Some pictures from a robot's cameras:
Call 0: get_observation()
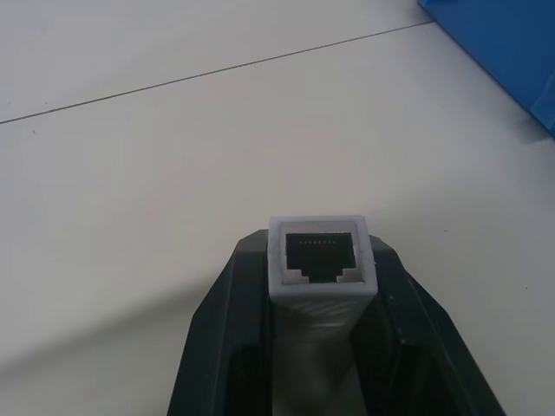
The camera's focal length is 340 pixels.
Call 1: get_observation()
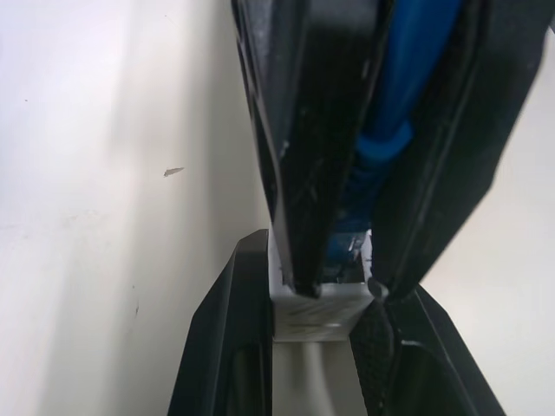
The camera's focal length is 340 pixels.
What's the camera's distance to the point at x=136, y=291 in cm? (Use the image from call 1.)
9.7 centimetres

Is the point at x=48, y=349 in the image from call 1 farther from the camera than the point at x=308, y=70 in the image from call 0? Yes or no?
no

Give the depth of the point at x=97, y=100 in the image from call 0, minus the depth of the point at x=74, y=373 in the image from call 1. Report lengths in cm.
6.1 centimetres

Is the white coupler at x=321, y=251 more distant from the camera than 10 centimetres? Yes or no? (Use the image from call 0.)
no

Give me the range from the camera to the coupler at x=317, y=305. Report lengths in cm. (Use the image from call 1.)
6.7 centimetres

